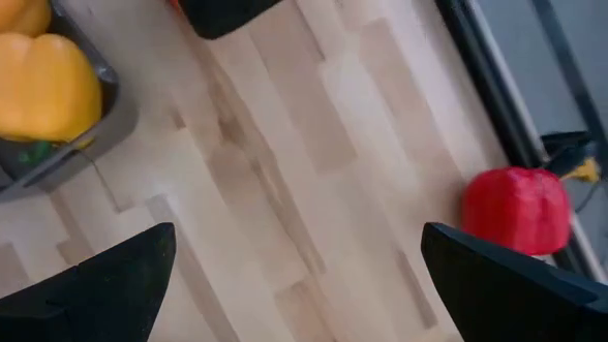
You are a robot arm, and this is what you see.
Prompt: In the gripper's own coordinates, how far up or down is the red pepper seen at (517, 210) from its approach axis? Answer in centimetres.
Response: down 6 centimetres

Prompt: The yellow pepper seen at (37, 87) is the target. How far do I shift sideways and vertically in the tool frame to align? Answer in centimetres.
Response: left 17 centimetres, then up 4 centimetres

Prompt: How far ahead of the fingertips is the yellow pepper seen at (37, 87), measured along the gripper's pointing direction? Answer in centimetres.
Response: 13 centimetres

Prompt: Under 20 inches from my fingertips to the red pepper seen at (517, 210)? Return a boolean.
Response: true

